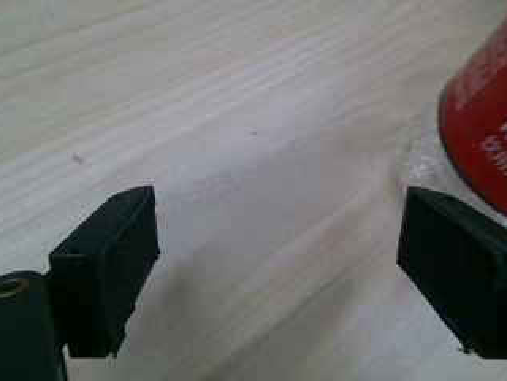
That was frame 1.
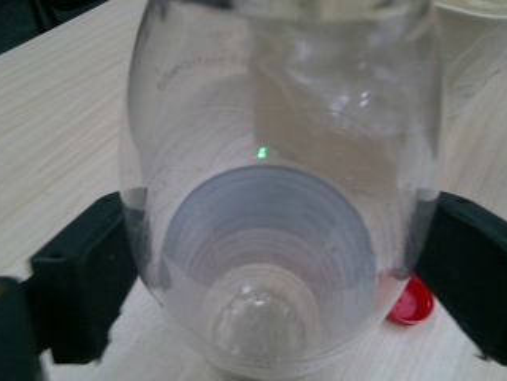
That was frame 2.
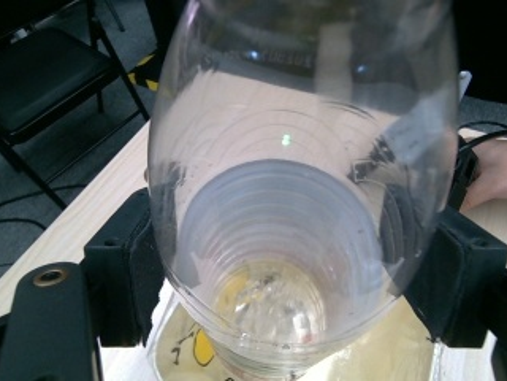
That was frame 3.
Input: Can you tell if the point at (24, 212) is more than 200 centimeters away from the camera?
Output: No.
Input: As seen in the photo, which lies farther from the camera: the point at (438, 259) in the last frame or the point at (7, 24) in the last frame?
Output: point at (7, 24) in the last frame
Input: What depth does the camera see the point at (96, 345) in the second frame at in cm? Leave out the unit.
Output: 7.1
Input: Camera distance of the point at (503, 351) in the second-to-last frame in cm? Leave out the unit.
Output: 7.1
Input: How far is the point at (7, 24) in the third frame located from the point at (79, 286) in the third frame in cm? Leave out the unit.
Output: 107.1
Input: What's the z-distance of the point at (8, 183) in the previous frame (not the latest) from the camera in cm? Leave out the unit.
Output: 26.9
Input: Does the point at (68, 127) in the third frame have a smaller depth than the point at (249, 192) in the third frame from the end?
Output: No.
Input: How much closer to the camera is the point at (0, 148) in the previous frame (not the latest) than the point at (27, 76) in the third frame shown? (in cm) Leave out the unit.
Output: 73.8
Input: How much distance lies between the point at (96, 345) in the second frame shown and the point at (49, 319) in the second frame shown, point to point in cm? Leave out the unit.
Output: 1.0
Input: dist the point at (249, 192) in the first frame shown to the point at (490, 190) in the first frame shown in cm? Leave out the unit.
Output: 7.6
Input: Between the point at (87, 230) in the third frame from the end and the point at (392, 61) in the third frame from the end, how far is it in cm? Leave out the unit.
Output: 16.2
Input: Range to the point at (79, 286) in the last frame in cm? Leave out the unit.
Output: 6.3
